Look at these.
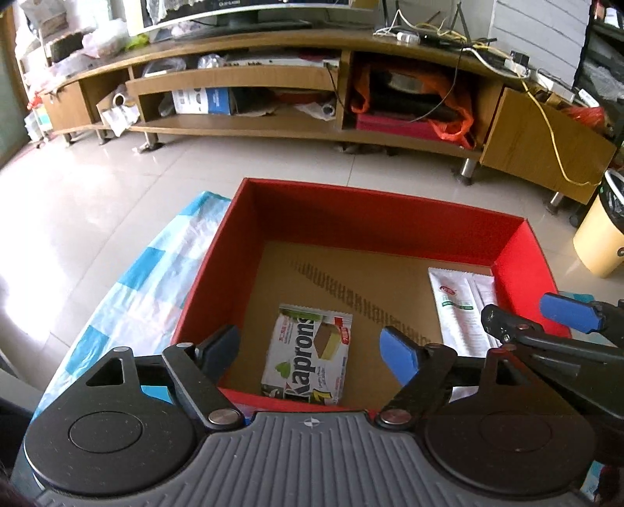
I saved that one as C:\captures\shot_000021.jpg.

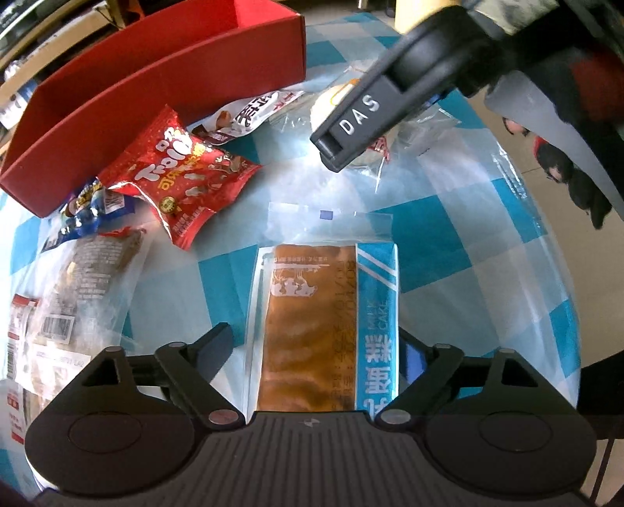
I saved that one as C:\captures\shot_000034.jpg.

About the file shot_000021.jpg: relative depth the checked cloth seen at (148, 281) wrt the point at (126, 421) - 21 centimeters
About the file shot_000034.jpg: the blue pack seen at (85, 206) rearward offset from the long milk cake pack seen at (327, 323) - 3 centimeters
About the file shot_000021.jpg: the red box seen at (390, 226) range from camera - 26 centimeters
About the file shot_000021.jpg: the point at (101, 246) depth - 64 centimeters
